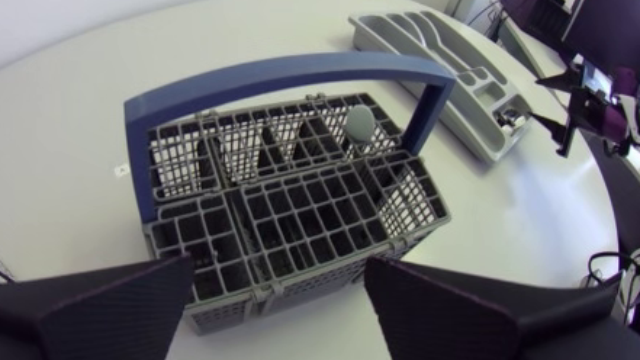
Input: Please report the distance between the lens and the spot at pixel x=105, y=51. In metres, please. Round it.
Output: 0.44 m or so.
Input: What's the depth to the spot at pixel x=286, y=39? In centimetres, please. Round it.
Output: The depth is 55 cm.
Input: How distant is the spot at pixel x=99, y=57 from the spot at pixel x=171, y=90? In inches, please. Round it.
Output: Around 18 in.
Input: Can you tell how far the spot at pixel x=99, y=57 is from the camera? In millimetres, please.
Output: 432 mm from the camera.
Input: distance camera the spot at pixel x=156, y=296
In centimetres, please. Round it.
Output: The spot at pixel x=156, y=296 sits about 7 cm away.
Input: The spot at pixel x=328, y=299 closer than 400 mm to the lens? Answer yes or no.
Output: Yes.
